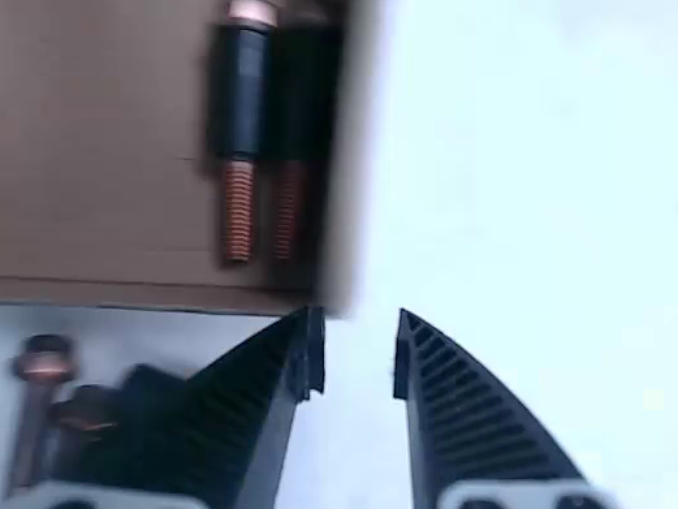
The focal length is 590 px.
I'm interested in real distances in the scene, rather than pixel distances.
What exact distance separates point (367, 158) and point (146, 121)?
69mm

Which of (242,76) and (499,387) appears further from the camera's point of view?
(242,76)

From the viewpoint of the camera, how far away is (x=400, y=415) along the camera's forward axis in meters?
0.182

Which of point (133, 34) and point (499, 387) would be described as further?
point (133, 34)

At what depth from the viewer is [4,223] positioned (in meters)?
0.189

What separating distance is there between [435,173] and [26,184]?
12.7 cm

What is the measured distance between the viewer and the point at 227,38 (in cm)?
16.4

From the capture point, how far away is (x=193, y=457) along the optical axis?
8.9 cm

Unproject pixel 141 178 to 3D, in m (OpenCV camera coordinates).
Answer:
(-0.061, -0.023, 0.183)

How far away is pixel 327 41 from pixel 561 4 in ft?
0.233

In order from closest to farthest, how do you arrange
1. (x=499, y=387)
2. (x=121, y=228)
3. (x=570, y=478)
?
(x=570, y=478) → (x=499, y=387) → (x=121, y=228)

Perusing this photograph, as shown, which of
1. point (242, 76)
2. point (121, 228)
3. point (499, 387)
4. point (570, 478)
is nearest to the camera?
point (570, 478)

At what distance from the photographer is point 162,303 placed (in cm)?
17.7

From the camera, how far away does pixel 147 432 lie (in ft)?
0.309

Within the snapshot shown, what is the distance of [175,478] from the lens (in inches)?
3.33

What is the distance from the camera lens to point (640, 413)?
0.574 feet

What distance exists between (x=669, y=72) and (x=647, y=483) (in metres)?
0.123

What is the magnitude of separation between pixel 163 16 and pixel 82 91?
34 mm

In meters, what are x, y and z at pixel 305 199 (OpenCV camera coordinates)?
(-0.010, -0.016, 0.175)

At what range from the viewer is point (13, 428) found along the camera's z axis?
0.194 meters

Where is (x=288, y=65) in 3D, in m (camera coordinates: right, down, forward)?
(-0.014, -0.054, 0.168)

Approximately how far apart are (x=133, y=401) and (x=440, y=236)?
106mm

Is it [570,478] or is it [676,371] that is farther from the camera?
[676,371]
